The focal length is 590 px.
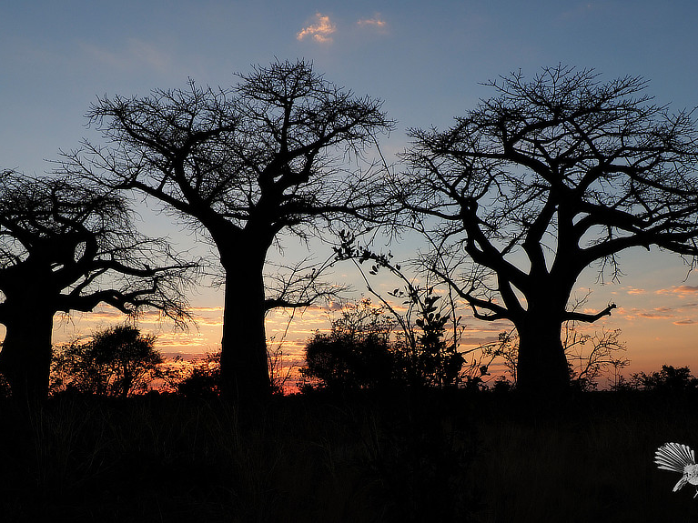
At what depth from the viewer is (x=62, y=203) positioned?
14164 mm

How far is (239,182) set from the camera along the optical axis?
12878mm

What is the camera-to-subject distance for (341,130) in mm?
12945

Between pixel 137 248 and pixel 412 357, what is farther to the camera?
pixel 137 248

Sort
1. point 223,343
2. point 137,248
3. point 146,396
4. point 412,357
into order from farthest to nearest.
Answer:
point 137,248 > point 223,343 > point 146,396 > point 412,357

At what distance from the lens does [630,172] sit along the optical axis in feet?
40.6

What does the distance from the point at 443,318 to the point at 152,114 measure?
35.8 feet

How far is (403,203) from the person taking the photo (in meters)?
12.5

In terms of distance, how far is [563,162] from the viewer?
41.4 feet

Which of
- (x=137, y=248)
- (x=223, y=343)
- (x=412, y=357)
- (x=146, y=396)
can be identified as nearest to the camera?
(x=412, y=357)

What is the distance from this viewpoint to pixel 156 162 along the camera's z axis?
1286cm

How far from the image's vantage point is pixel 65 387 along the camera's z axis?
37.7 feet

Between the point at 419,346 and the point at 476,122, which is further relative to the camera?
the point at 476,122

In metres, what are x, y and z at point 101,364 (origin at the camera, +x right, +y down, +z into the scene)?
(-6.35, 2.64, 15.25)

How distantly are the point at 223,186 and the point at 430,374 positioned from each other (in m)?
10.2

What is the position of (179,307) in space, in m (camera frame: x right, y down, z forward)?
(-4.28, 1.17, 15.02)

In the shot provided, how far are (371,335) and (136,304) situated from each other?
9517 millimetres

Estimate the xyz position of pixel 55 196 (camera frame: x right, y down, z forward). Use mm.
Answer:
(-6931, -1528, 14055)

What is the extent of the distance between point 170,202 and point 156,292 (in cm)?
312

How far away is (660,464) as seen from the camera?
6.29m

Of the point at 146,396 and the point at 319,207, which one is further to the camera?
the point at 319,207

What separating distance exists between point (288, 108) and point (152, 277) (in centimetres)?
575

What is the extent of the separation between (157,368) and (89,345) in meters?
1.88
